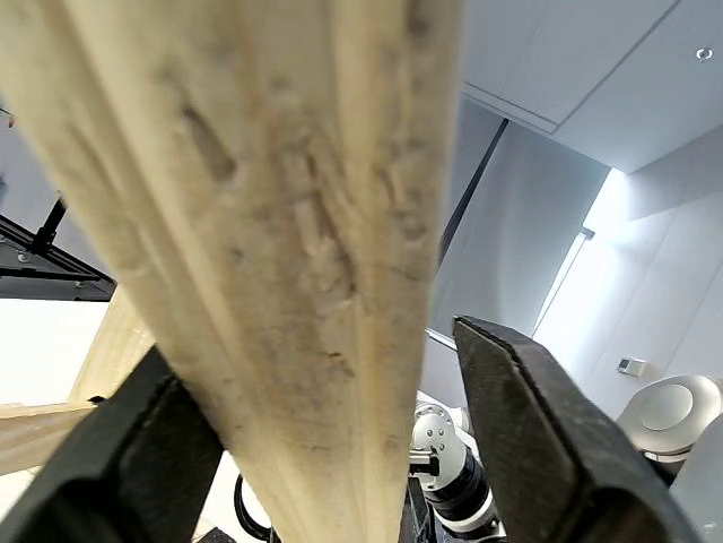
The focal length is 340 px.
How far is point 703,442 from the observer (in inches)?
7.31

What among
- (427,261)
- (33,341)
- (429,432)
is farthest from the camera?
(33,341)

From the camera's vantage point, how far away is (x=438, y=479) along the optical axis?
292 mm

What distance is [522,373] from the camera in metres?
0.064

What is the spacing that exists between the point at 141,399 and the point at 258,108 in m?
0.050

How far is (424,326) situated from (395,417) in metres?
0.022

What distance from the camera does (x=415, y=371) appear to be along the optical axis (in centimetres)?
6.1

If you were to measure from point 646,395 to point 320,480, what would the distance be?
286 mm

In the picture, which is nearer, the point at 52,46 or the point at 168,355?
the point at 52,46

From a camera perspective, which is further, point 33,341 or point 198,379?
point 33,341

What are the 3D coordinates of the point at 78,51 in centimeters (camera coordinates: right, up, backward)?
(-2.7, 2.3, -3.2)

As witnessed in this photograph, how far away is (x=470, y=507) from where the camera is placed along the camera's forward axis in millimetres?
301

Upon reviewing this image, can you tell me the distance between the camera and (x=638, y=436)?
245mm

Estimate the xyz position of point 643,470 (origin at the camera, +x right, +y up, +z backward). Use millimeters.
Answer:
(40, -24, -48)

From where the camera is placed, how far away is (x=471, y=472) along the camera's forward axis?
0.301 m

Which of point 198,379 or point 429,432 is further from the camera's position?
point 429,432

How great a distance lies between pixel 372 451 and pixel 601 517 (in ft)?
0.132

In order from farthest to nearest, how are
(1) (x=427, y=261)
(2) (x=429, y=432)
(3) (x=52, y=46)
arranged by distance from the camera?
(2) (x=429, y=432), (1) (x=427, y=261), (3) (x=52, y=46)

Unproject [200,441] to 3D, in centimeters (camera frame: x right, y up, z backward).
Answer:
(-3.1, -2.8, -6.7)

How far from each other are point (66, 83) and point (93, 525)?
0.056 m

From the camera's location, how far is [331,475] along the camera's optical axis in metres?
0.078

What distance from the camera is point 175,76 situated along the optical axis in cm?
3.3

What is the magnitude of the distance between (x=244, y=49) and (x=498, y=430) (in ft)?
0.251
